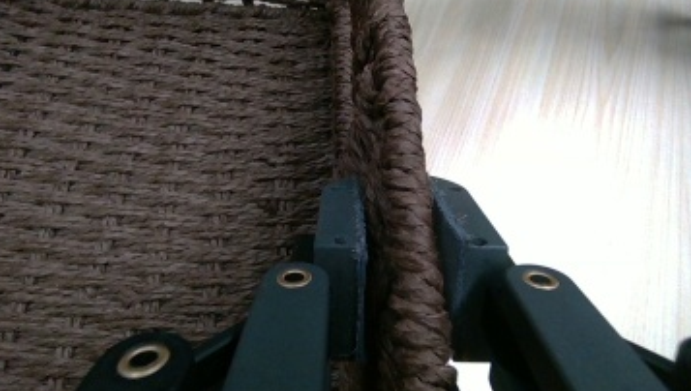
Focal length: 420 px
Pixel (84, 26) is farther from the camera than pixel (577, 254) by 5.3 cm.
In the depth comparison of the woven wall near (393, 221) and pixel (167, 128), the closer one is the woven wall near (393, 221).
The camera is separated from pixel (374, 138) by 11.4 cm.
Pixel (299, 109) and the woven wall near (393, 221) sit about 17.0 cm from each other.
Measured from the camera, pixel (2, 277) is 19.3 cm away.
